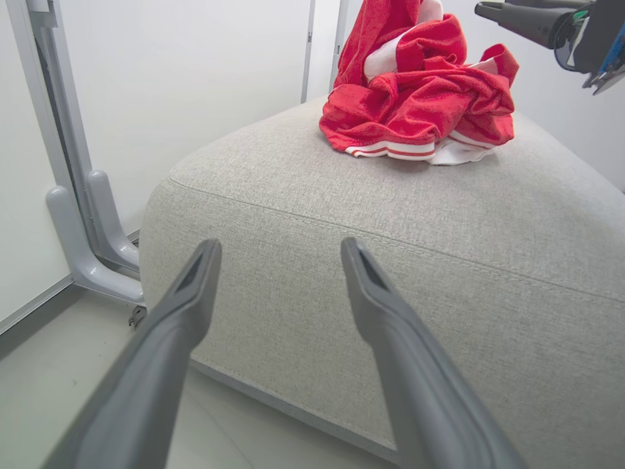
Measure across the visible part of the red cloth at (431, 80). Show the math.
True size ≈ 17.5 cm
Edge pixels: (338, 74), (509, 86)
Size in the image = sqrt((509 - 338)^2 + (86 - 74)^2) = 171 px
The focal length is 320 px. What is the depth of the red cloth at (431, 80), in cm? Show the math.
Depth = focal length * true size / size in the image = 320 * 17.5 / 171 = 32.7 cm
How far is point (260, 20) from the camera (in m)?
0.94
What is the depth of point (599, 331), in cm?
21.1
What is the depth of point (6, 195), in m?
0.44
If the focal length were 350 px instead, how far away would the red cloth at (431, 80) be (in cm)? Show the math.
Depth = focal length * true size / size in the image = 350 * 17.5 / 171 = 35.8 cm
